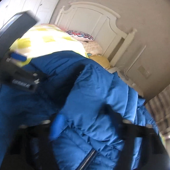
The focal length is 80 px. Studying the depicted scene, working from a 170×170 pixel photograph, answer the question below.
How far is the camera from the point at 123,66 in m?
0.914

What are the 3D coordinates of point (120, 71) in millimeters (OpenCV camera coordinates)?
(429, -170, 901)

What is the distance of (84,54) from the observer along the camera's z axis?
0.406 metres

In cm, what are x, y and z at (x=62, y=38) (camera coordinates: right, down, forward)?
(-10.4, -21.4, 32.1)

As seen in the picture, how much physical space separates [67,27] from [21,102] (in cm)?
152.9

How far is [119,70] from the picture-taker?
901mm

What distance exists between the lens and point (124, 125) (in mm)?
68

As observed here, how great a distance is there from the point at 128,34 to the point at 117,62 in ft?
1.289

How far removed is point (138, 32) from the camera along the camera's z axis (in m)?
0.640

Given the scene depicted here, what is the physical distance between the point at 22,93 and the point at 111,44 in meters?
1.035

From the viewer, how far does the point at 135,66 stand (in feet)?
2.707

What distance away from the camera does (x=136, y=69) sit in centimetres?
82.4

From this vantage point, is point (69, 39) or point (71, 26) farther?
point (71, 26)

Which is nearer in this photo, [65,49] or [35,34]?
[35,34]

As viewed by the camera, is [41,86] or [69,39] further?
[69,39]

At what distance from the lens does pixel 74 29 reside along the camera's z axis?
3.640 ft

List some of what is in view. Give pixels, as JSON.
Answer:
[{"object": "jacket", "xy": [93, 89]}]

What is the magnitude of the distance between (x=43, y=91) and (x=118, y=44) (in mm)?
988
